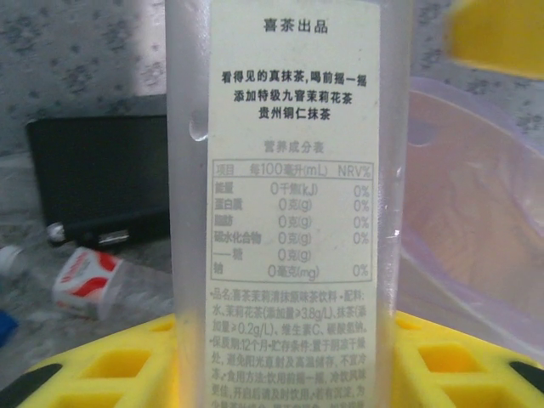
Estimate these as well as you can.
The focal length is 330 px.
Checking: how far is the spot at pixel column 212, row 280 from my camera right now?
6.2 centimeters.
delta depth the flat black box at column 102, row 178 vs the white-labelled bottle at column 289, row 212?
36.3 centimeters.
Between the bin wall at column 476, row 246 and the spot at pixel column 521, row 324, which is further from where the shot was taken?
The bin wall at column 476, row 246.
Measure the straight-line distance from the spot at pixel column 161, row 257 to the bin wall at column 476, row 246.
38.5 centimeters.
